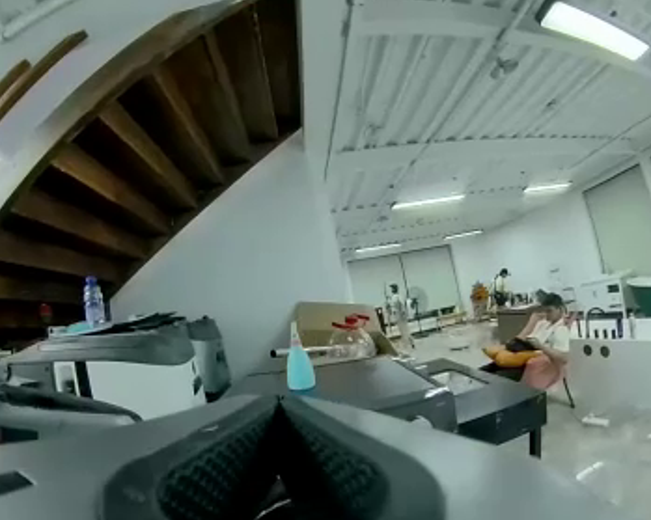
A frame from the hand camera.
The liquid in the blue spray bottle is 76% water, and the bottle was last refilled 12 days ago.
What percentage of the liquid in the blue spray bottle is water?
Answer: 76%
Compute the depth of pixel [140, 258] in camera coordinates. Round it. Tell me briefly.
Answer: Depth: 6 feet.
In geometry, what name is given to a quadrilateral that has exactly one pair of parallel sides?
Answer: Such a quadrilateral is called a trapezoid, or a trapezium in British usage.
What is the range offset of pixel [409, 122] behind the bottle @ [299, 364]? Round it. Tell me briefly.
Answer: 6 feet behind.
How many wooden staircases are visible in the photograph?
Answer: One staircase
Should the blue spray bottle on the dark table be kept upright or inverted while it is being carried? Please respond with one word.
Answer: Upright
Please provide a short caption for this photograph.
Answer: Bright workshop beneath a wooden staircase
Guess how far pixel [273, 41] is from the lens. Round it. Answer in a sentence.
Answer: Its depth is about 4 feet.
